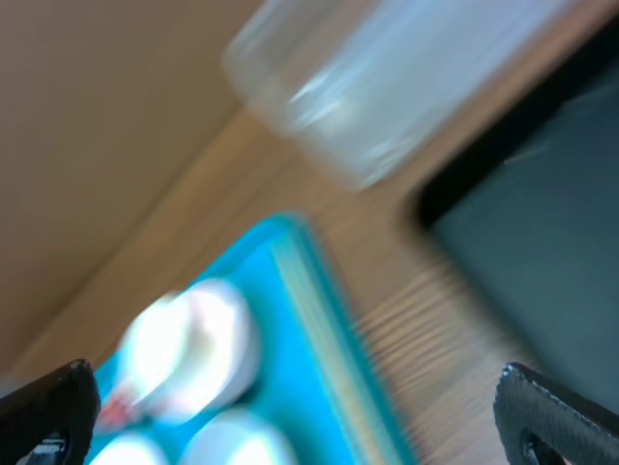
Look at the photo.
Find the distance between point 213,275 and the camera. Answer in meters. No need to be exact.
Somewhere near 0.47 meters.
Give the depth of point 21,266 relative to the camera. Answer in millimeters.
Around 620 millimeters.
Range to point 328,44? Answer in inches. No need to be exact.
Estimated at 19 inches.
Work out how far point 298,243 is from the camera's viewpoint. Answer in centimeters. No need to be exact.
I'd say 41 centimeters.
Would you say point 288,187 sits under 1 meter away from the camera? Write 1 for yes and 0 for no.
1
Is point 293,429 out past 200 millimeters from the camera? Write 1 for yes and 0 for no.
1
